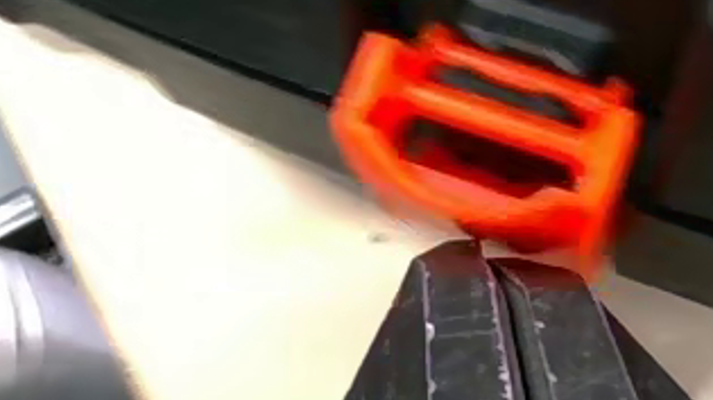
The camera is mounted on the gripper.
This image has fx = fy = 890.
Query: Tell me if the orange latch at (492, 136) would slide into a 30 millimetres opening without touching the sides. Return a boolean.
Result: True
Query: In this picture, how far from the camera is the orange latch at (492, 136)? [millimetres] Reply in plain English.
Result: The distance from the camera to the orange latch at (492, 136) is 83 millimetres.
